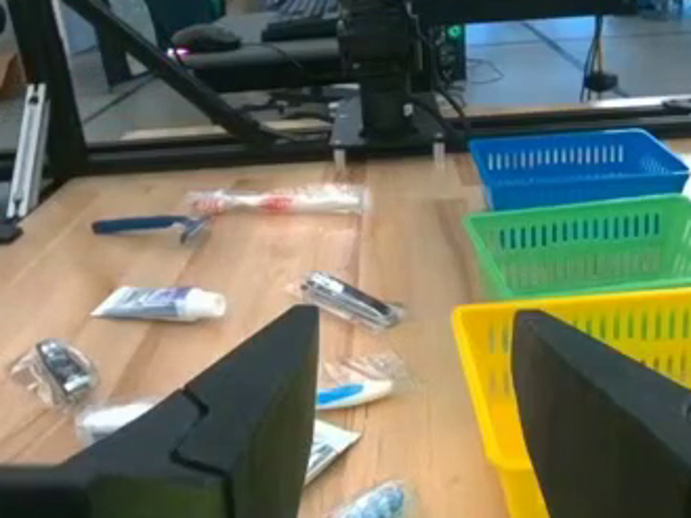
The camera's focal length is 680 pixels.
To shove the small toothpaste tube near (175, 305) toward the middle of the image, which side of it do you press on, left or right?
left

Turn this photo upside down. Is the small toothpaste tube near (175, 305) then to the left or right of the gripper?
right

